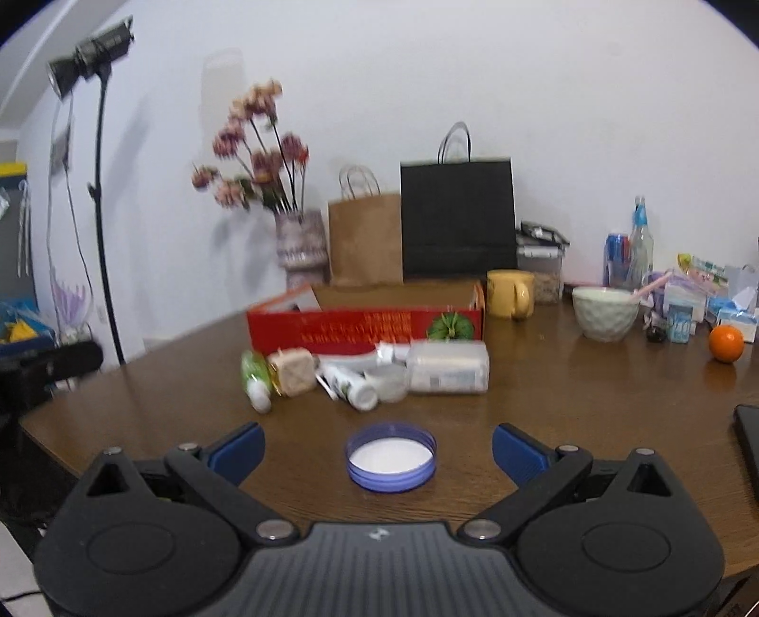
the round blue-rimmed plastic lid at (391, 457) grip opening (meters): 0.064
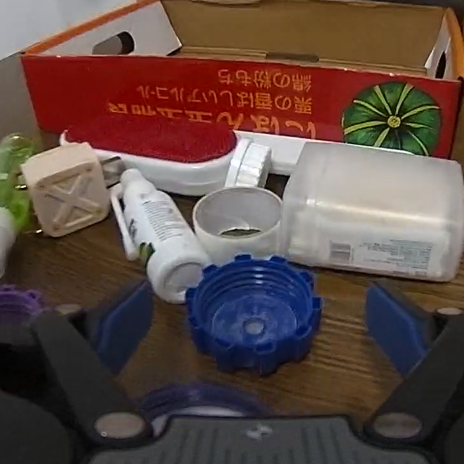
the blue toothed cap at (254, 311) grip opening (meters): 0.051
